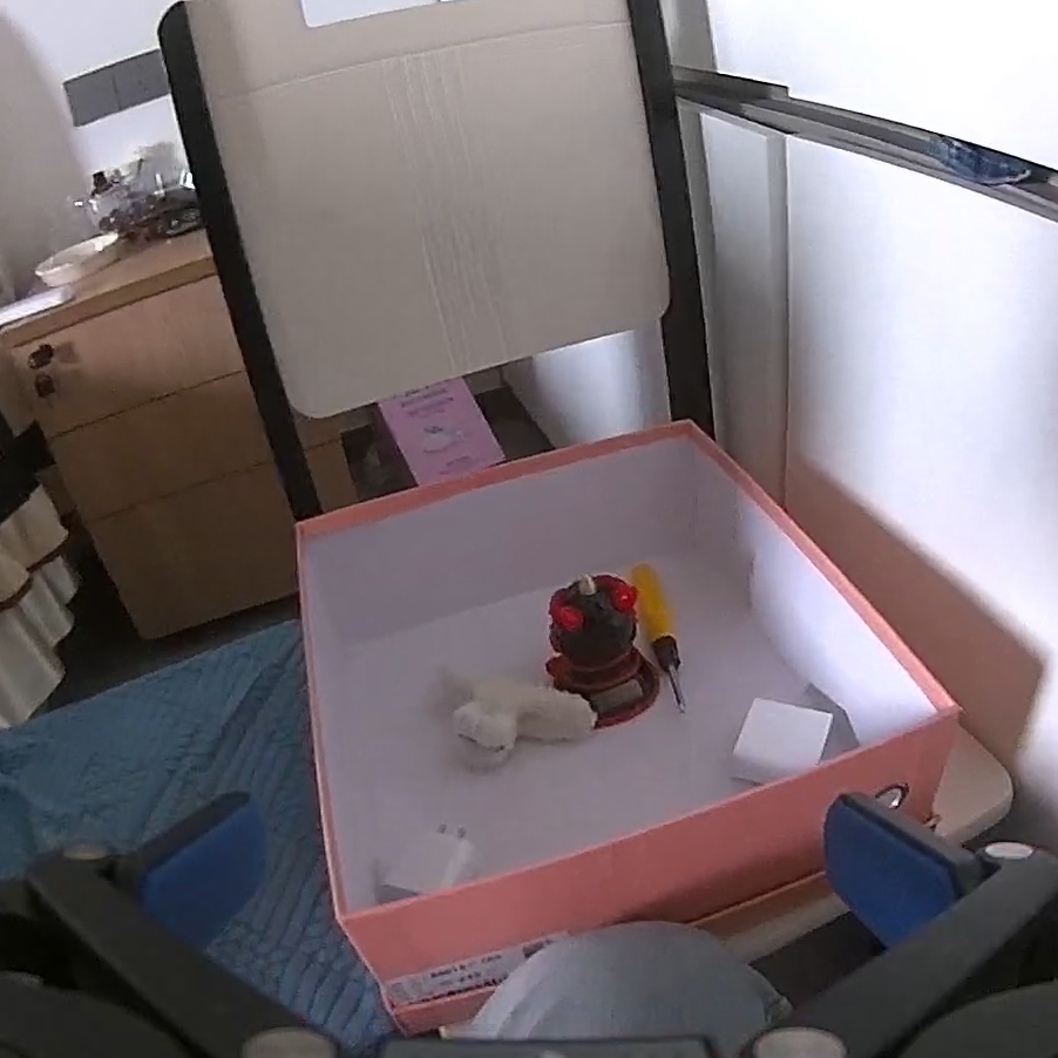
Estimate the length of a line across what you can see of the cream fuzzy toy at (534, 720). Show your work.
Actual size ≈ 9.0 cm
Edges: (453, 720), (595, 720)
Size in the image = 595 − 453 = 142 px
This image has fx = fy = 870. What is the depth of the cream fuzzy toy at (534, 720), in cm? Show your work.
Distance from the camera = focal length × actual size / size in the image = 870 × 9.0 / 142 = 55.1 cm
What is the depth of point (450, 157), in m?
0.525
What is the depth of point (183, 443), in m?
1.127
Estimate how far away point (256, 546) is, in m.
1.268
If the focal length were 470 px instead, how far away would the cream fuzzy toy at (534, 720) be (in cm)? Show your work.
Distance from the camera = focal length × actual size / size in the image = 470 × 9.0 / 142 = 29.8 cm
